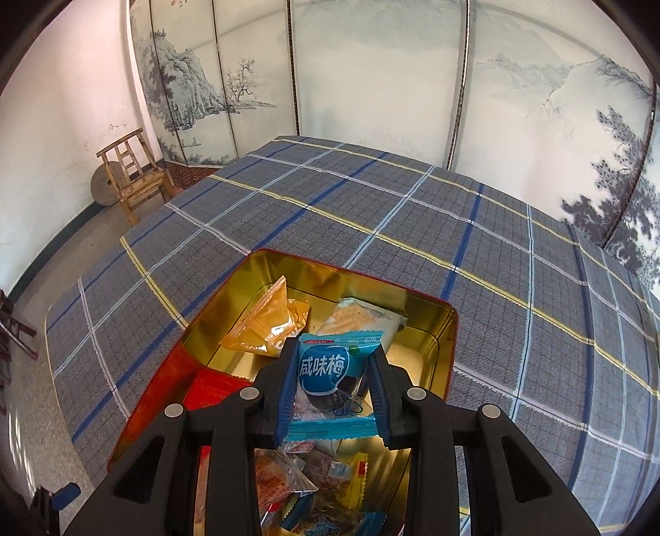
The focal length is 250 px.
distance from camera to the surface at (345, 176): 41.3 cm.
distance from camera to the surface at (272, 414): 6.9 cm.
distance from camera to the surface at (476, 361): 19.2 cm.
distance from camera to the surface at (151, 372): 18.7 cm.
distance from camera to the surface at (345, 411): 9.8 cm.
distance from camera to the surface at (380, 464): 14.3 cm.
